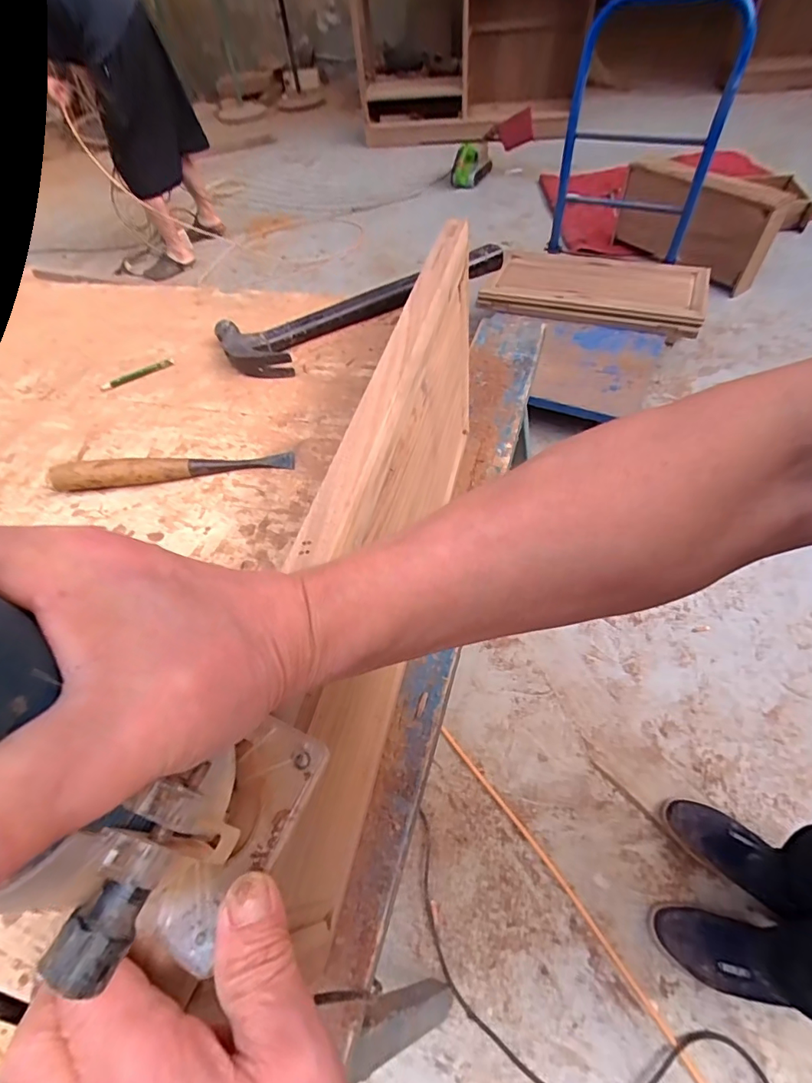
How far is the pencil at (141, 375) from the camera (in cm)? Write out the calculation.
Opposite edges: (101, 388), (172, 361)
Physical span parallel to the image plane: about 9.9 cm
Apparent span = sqrt((172 - 101)^2 + (388 - 361)^2) = 76 px
Focal length: about 470 px
Distance = focal length * physical span / apparent span = 470 * 9.9 / 76 = 61.2 cm
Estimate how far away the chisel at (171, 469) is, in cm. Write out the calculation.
Opposite edges: (48, 478), (295, 462)
Physical span parallel to the image plane: about 25.5 cm
Apparent span = sqrt((295 - 48)^2 + (478 - 462)^2) = 248 px
Distance = focal length * physical span / apparent span = 470 * 25.5 / 248 = 48.3 cm
